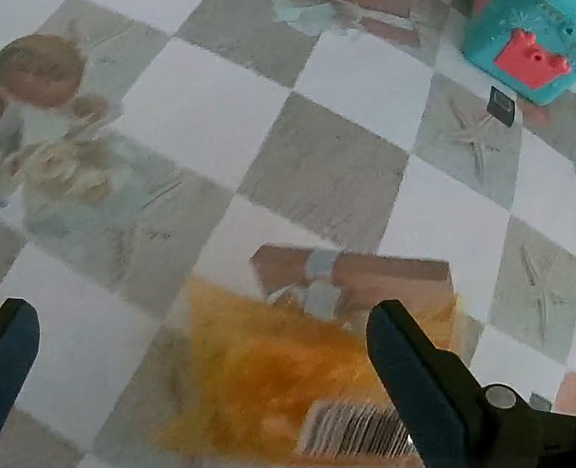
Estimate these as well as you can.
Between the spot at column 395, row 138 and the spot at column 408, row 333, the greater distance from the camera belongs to the spot at column 395, row 138.
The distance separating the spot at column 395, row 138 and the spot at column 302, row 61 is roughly 0.06m.
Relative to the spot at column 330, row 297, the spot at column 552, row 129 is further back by 0.06m.
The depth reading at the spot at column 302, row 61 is 0.22m.
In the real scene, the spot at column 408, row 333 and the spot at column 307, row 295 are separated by 0.09m, point to point.
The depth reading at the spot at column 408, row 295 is 0.20m.
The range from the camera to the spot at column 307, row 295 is 0.19m.
